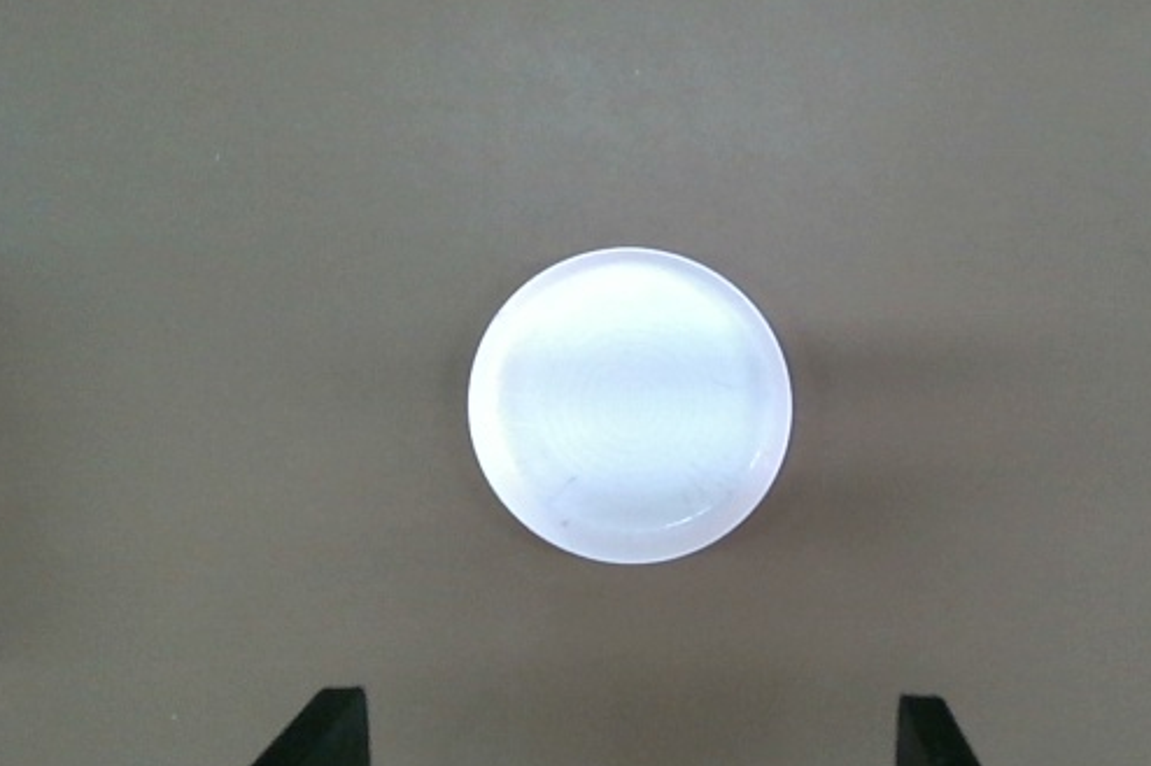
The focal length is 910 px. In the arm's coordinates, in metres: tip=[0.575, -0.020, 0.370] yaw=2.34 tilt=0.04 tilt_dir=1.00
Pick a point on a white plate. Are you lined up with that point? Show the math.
White plate: at (630, 394)
Spot straight below the gripper: (668, 390)
Gap right in the image ≈ -0.022 m
Gap up in the image ≈ -0.002 m
Image right, in the arm's axes = (cos(yaw), sin(yaw)) = (cos(2.34), sin(2.34)) = (-0.696, 0.718)
Image up, in the arm's axes = (-sin(yaw), cos(yaw)) = (-0.718, -0.696)
Move = gap right * image right + gap up * image up = -0.022 * (-0.696, 0.718) + (-0.002) * (-0.718, -0.696) = (0.017, -0.014) m
Goal = tip + move = (0.575, -0.020) + (0.017, -0.014) = (0.592, -0.034) m
Distance to move = sqrt(0.017^2 + (-0.014)^2) = 0.022 m
Lined up (within 0.02 m)? 0.022 >= 0.02, so no
